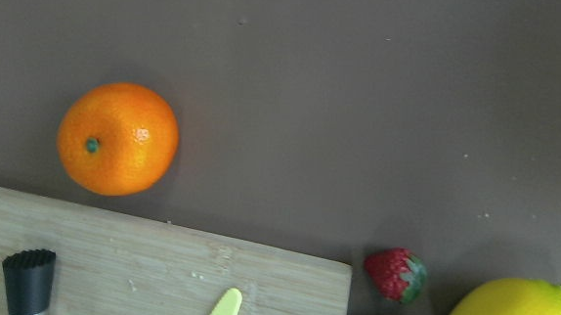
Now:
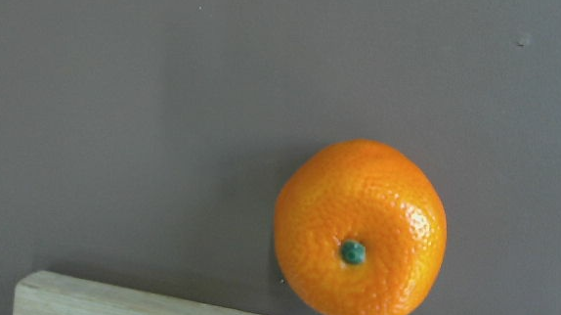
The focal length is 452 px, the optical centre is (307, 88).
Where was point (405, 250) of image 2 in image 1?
[119, 144]
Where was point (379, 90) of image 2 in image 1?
[153, 52]
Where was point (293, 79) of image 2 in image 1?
[100, 45]
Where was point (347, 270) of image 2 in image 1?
[88, 155]
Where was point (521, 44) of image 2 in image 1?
[240, 21]
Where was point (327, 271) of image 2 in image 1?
[77, 156]
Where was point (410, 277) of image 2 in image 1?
[126, 160]
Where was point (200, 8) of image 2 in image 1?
out of view
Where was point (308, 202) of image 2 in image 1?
[70, 116]
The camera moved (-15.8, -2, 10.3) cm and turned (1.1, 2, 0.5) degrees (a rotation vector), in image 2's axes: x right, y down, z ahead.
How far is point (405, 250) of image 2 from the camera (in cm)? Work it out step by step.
Same point in image 1: (119, 144)
Lens distortion: small
Corrected for the turn = (119, 144) rotated by (-1.1, -2, -0.5) degrees = (100, 156)
Disparity in x = 100 - 405 = -305 px
Pixels from centre = 100 - 307 = -207 px
Depth = (focal length * move right - pixels from centre * move ahead) / disparity = (452 * (-15.8) - (-207) * 10.3) / (-305) = (-7141.6 - (-2132.1)) / (-305) = -5009.5 / (-305) = 16.4 cm
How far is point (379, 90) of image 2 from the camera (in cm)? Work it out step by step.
Same point in image 1: (153, 52)
Lens distortion: small
Corrected for the turn = (153, 52) rotated by (-1.1, -2, -0.5) degrees = (135, 62)
Disparity in x = 135 - 379 = -244 px
Pixels from centre = 135 - 307 = -172 px
Depth = (focal length * move right - pixels from centre * move ahead) / disparity = (452 * (-15.8) - (-172) * 10.3) / (-244) = (-7141.6 - (-1771.6)) / (-244) = -5370 / (-244) = 22.0 cm
